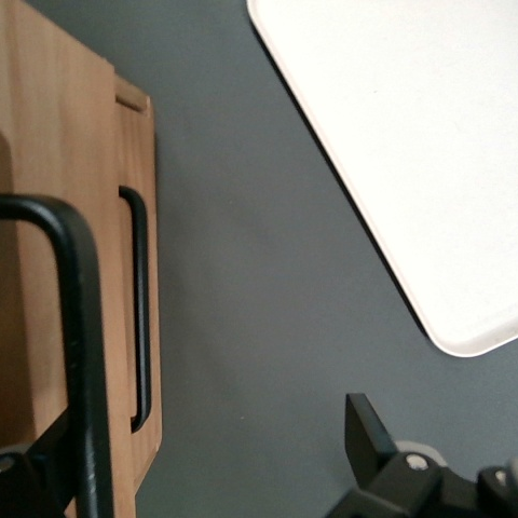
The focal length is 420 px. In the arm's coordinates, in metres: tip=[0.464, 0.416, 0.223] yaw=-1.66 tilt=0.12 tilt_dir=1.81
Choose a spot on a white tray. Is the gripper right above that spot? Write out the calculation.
White tray: pixel (445, 105)
Spot straight below the gripper: (264, 273)
Offset right in the picture ≈ 0.154 m
Offset up in the picture ≈ 0.144 m
Picture right, in the arm's axes = (cos(yaw), sin(yaw)) = (cos(-1.66), sin(-1.66)) = (-0.089, -0.996)
Picture up, in the arm's axes = (-sin(yaw), cos(yaw)) = (0.996, -0.089)
Move = offset right × picture right + offset up × picture up = 0.154 × (-0.089, -0.996) + 0.144 × (0.996, -0.089) = (0.130, -0.166) m
Target = tip + move = (0.464, 0.416) + (0.130, -0.166) = (0.594, 0.250) m
Distance to move = √(0.130² + (-0.166)²) = 0.211 m
Lined up (within 0.02 m)? 0.211 ≥ 0.02, so no
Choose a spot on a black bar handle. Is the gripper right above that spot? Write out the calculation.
Black bar handle: pixel (68, 231)
Spot straight below the gripper: (264, 273)
Offset right in the picture ≈ -0.034 m
Offset up in the picture ≈ 0.067 m
Picture right, in the arm's axes = (cos(yaw), sin(yaw)) = (cos(-1.66), sin(-1.66)) = (-0.089, -0.996)
Picture up, in the arm's axes = (-sin(yaw), cos(yaw)) = (0.996, -0.089)
Move = offset right × picture right + offset up × picture up = -0.034 × (-0.089, -0.996) + 0.067 × (0.996, -0.089) = (0.070, 0.028) m
Target = tip + move = (0.464, 0.416) + (0.070, 0.028) = (0.534, 0.444) m
Distance to move = √(0.070² + 0.028²) = 0.075 m
Lined up (within 0.02 m)? 0.075 ≥ 0.02, so no
